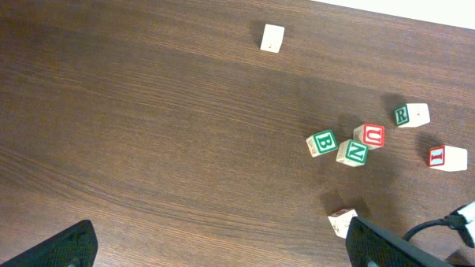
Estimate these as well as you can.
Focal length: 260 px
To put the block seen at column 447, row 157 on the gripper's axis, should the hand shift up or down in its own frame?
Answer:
Down.
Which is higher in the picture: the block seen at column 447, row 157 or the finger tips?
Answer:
The block seen at column 447, row 157.
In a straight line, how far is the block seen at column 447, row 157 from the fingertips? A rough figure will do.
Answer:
42cm.
